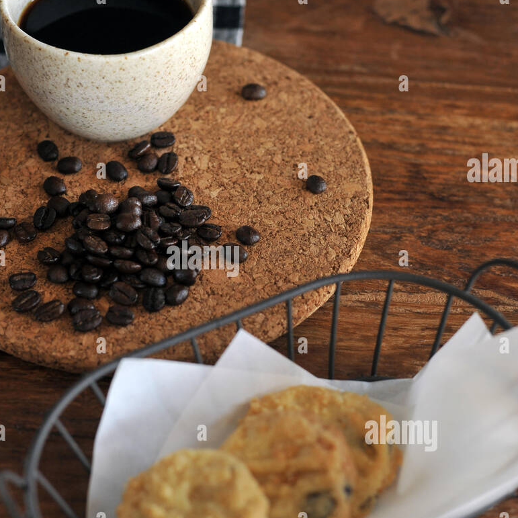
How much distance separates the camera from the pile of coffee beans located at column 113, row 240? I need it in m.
0.521 m

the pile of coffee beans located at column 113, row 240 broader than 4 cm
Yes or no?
yes

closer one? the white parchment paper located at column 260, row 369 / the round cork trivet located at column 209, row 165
the white parchment paper

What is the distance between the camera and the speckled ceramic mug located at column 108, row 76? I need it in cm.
52.5 cm

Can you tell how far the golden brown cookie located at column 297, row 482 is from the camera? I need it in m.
0.427 m

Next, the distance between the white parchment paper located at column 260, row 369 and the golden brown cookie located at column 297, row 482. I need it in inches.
2.4 in

